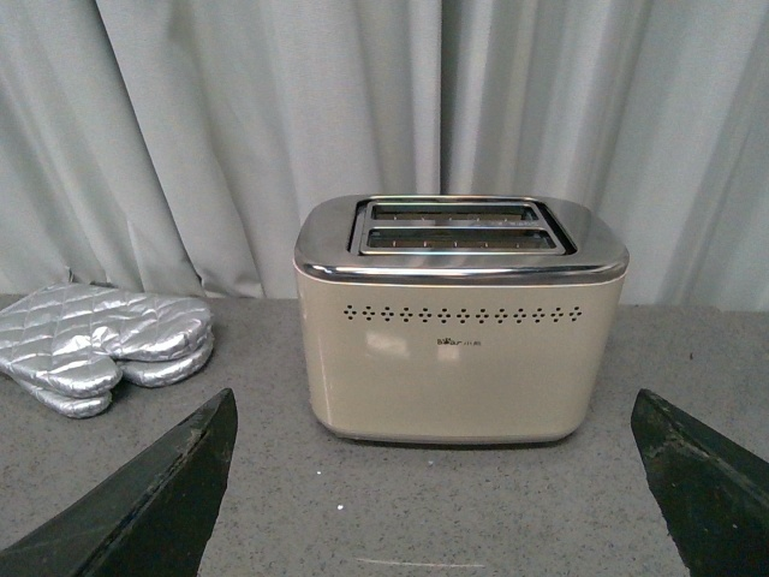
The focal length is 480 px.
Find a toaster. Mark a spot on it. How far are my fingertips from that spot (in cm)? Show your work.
Where the fingertips would meet: pixel (422, 401), depth ≈ 10.0 cm
Toaster: pixel (459, 326), depth ≈ 33.7 cm
Ahead = object depth − fingertip depth = 33.7 − 10.0 = 23.7 cm
Right of the fingertips ≈ 4.5 cm
Down from the fingertips ≈ 0.0 cm
Straight-line distance = √(ahead² + right² + down²) = √(23.7² + 4.5² + 0.0²) = 24.1 cm
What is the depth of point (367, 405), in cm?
38.6
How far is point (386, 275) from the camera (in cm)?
31.8
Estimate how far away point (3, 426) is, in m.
0.447
